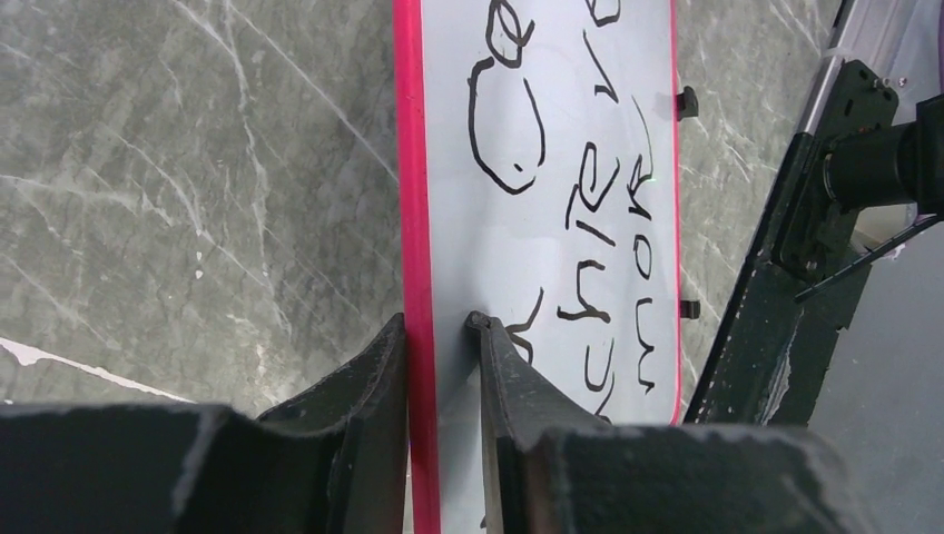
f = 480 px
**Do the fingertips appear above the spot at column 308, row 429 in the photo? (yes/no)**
yes

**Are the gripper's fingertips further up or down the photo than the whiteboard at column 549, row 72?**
down

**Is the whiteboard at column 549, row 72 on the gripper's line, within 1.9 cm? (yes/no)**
no

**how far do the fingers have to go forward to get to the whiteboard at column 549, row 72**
10.2 cm

